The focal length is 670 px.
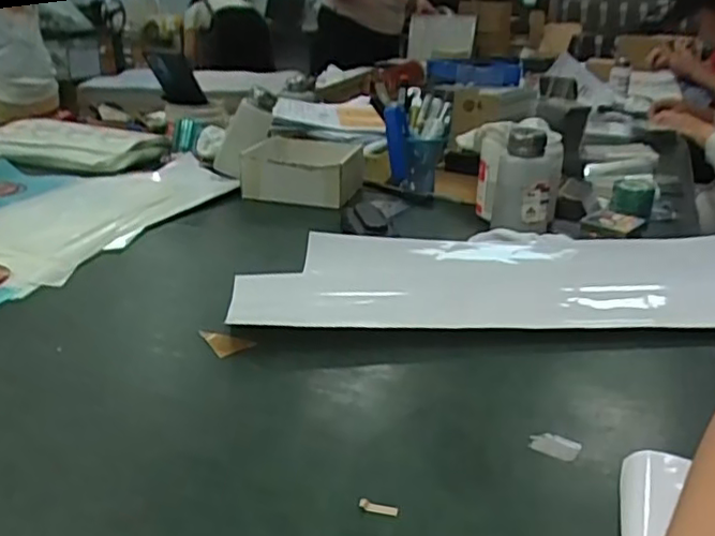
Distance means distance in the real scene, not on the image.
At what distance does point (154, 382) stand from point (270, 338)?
0.094 meters

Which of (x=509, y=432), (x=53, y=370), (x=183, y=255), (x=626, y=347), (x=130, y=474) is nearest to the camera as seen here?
(x=130, y=474)

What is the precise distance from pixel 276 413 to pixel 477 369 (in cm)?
16.1

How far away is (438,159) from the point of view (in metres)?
0.924

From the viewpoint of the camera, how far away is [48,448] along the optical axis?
41.6 centimetres

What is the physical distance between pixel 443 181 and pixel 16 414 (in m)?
0.622

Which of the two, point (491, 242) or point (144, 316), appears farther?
point (491, 242)

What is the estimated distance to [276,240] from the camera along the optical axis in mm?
723

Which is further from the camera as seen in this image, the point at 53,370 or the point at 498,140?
the point at 498,140

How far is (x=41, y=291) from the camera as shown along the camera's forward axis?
610mm

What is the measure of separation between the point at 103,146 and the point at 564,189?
65.1 cm

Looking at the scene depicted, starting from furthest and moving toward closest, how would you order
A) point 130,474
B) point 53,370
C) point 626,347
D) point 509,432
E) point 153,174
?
point 153,174 → point 626,347 → point 53,370 → point 509,432 → point 130,474

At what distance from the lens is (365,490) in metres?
0.382

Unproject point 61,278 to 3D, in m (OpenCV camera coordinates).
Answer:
(-0.276, 0.009, 0.633)

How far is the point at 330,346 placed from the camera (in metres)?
0.530

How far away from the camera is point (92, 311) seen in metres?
0.576

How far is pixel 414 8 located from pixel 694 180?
1014 mm

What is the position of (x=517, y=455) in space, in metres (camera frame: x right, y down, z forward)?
(0.101, 0.118, 0.421)

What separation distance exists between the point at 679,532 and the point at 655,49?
7.677ft

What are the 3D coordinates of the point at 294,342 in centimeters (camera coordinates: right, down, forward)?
(-5.0, 5.9, 53.0)

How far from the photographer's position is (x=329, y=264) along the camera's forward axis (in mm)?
652

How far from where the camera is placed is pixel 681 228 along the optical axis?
0.925 m

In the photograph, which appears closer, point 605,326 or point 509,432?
point 509,432
